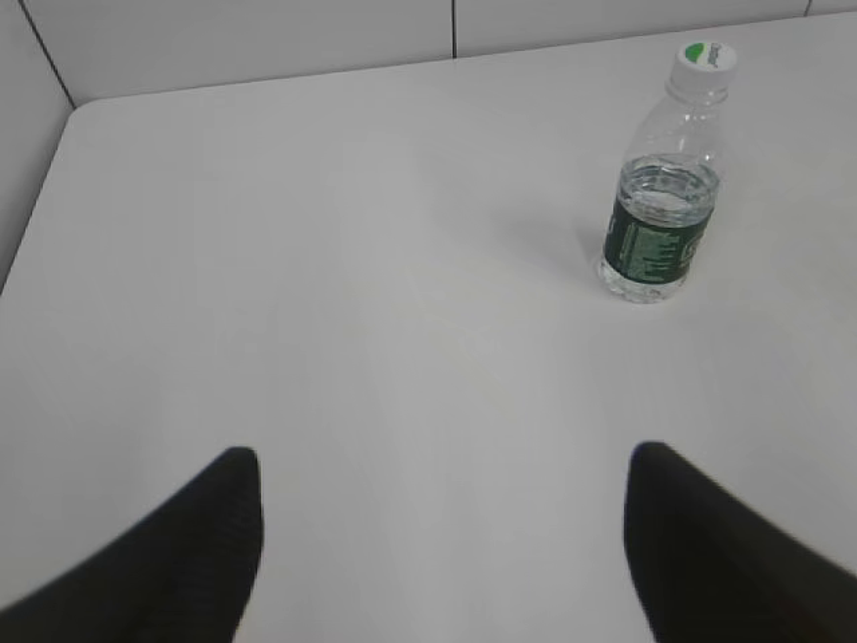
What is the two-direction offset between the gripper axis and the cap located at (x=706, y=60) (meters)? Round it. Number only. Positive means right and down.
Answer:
0.14, -0.07
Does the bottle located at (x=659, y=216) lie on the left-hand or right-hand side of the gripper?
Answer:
right
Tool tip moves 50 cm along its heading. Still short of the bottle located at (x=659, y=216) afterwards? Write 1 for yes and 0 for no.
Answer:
0
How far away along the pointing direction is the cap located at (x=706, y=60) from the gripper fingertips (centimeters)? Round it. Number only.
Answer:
28
